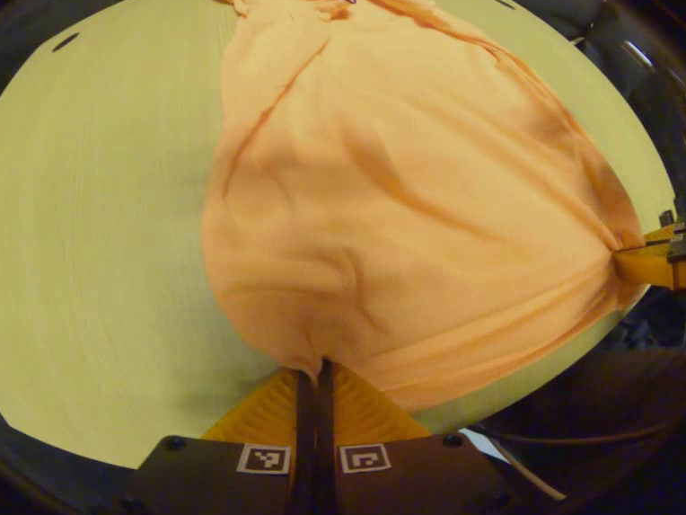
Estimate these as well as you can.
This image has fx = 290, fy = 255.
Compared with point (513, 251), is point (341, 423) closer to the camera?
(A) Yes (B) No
A
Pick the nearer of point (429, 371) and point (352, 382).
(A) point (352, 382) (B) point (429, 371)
A
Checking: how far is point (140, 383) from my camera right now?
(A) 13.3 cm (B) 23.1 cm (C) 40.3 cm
A
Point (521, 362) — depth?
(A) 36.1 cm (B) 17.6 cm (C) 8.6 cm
B
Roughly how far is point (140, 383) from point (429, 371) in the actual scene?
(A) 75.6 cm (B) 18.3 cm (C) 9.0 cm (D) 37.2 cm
B
